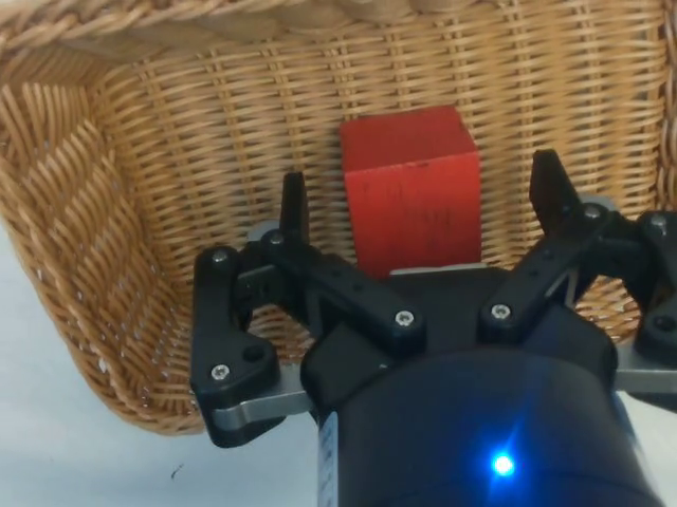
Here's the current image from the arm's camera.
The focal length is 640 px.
> What is the depth value of the surface at <178, 402> (centimetres)? Number only.
30.2
> Can you tell how far the woven wicker basket at <128, 211> is from the camera (centimetres)? Number only.
29.0
> What distance is the surface at <180, 277> from the camera at (centimetres)? Number only.
31.6
> The woven wicker basket at <128, 211> to the surface at <222, 179>, how far (centimetres)? Number only.
4.5
> depth of the surface at <222, 179>
I need it in centimetres. Number only.
28.9
> Can you tell if the surface at <270, 86> is more than 18cm away from the camera? Write 1 for yes and 0 for no.
1
> The surface at <175, 207> — depth (centimetres)? Number only.
29.7
